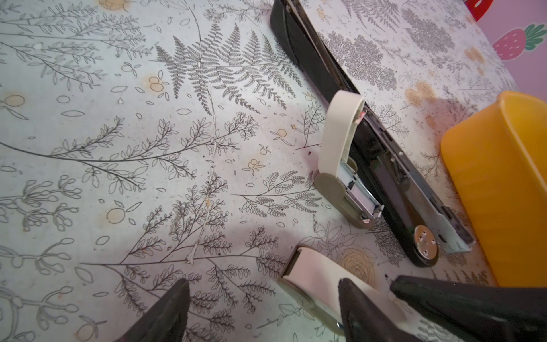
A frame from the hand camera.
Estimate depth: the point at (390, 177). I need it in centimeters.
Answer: 17.2 cm
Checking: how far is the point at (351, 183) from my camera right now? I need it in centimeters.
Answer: 15.9 cm
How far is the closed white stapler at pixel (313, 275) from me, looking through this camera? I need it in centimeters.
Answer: 10.9 cm
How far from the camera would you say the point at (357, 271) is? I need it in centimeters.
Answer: 15.6 cm
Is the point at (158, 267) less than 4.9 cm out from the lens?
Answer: No
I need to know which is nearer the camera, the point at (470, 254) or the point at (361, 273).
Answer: The point at (361, 273)
